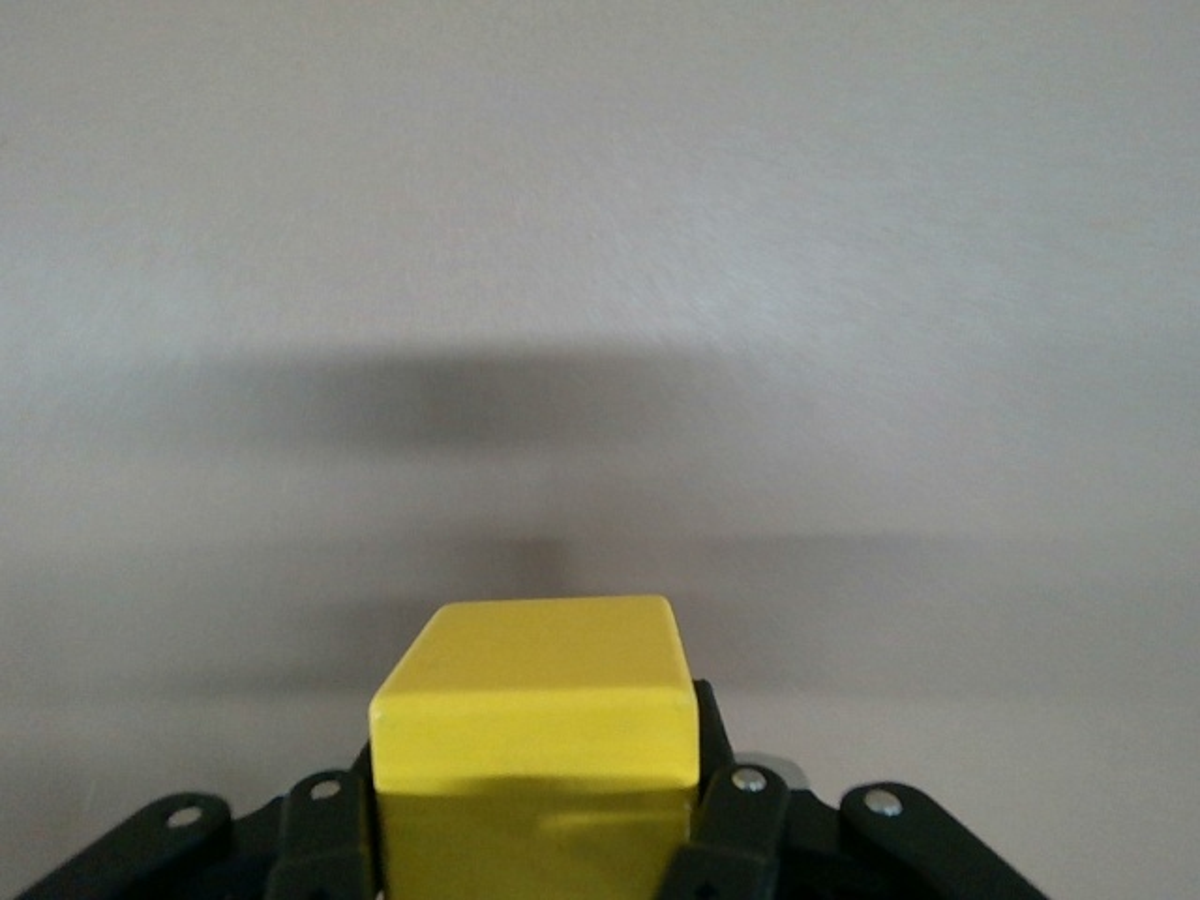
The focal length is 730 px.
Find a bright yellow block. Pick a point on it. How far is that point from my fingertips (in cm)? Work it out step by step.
Where the fingertips would meet: at (556, 717), depth ≈ 16.4 cm
Bright yellow block: at (535, 726), depth ≈ 11.0 cm
Ahead = object depth - fingertip depth = 11.0 - 16.4 = -5.4 cm
Right of the fingertips ≈ 0.0 cm
Down from the fingertips ≈ -1.8 cm
Total distance = √(ahead² + right² + down²) = √((-5.4)² + 0.0² + (-1.8)²) = 5.7 cm
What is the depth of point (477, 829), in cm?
11.2
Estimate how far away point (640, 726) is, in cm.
11.0
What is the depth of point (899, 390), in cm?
22.0
